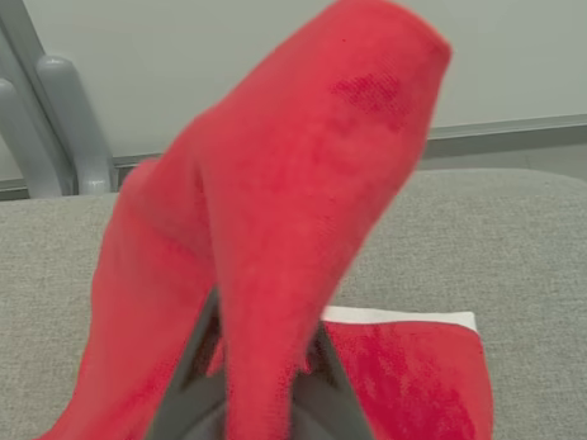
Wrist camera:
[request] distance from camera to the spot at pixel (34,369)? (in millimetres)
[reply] 289
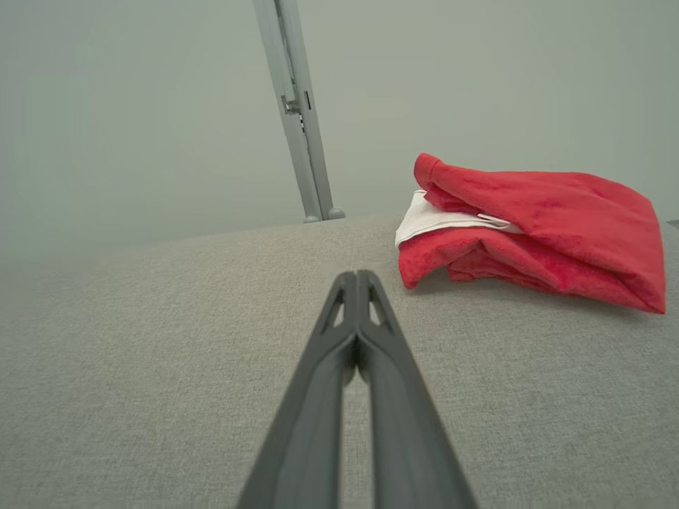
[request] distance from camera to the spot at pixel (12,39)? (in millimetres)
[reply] 615
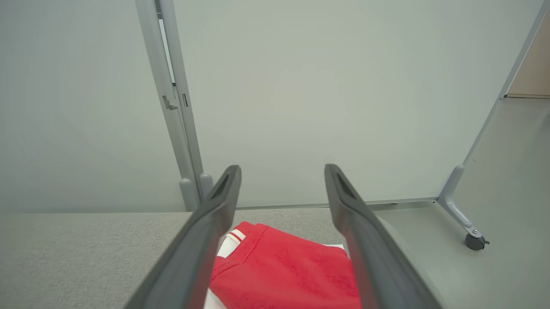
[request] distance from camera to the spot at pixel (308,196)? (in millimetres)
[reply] 746
